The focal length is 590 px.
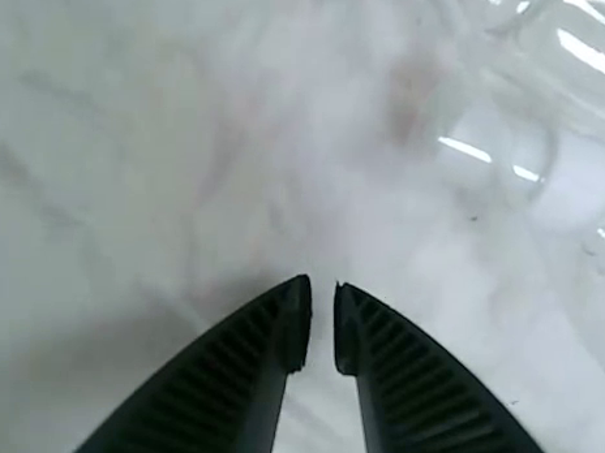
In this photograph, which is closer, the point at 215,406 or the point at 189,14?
the point at 215,406

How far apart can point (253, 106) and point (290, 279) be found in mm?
42

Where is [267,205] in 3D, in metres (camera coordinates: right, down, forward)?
(-0.008, -0.005, 0.143)

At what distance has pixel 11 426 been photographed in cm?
13.3

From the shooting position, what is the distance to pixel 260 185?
143 mm

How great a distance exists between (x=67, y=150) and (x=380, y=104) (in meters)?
0.074

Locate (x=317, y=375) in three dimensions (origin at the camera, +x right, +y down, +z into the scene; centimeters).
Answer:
(0.4, 3.7, 14.6)

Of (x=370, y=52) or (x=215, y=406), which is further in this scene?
(x=370, y=52)

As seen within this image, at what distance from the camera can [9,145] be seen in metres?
0.133

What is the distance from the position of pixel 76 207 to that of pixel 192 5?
5.3 cm

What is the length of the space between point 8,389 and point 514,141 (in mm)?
132

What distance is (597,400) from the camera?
15.4cm

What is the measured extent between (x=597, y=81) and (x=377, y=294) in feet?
0.286

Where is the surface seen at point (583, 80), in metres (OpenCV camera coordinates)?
(0.078, -0.041, 0.159)

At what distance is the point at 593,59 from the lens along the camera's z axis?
0.160m

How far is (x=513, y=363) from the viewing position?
15.2 centimetres

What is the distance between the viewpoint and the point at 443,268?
0.150 metres

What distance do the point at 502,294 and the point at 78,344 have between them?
0.104 meters

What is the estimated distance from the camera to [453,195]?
152 mm

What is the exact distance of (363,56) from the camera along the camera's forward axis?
0.148 metres
